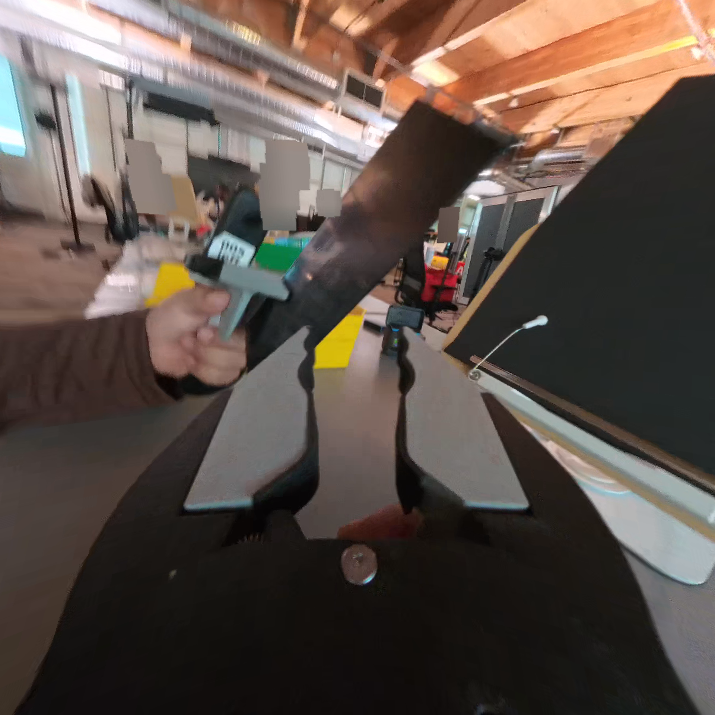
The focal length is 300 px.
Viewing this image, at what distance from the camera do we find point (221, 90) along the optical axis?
15.617ft

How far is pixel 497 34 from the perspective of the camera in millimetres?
3610

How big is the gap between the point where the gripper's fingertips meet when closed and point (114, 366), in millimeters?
251

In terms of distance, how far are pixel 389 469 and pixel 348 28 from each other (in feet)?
18.55

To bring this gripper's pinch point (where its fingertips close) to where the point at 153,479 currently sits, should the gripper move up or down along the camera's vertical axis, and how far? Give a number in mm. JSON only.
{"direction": "down", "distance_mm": 41}

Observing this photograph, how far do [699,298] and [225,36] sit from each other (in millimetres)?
5009

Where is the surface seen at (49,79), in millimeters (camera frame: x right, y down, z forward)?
(-4067, -3673, 3964)

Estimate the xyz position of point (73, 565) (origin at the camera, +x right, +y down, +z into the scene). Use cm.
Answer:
(-16.8, 12.3, 17.7)

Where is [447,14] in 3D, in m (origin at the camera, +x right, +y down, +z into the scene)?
(1.001, -3.832, 3.354)

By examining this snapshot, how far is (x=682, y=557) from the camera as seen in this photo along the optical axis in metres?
0.26

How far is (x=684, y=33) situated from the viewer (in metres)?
2.71

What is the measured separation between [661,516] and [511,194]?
0.77 meters

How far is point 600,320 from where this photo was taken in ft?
0.93

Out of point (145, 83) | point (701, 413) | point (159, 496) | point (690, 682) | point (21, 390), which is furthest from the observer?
point (145, 83)

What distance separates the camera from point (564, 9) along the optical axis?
10.208 feet

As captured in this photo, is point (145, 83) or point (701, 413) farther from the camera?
point (145, 83)

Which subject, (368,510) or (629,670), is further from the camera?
(368,510)

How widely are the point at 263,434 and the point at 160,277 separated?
0.53 meters

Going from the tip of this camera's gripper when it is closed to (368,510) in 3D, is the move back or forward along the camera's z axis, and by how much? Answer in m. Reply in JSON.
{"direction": "forward", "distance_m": 0.096}

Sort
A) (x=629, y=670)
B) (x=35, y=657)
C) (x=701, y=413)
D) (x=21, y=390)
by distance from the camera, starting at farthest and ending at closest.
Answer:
(x=21, y=390) → (x=701, y=413) → (x=35, y=657) → (x=629, y=670)

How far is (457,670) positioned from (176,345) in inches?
11.84

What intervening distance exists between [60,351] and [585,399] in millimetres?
459

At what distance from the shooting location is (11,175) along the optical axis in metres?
4.31

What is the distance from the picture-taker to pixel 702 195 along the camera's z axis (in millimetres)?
284

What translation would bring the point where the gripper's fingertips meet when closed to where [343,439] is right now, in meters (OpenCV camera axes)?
(-0.014, 0.103, 0.175)

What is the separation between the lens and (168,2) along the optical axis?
2.97 meters

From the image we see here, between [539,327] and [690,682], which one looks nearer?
[690,682]
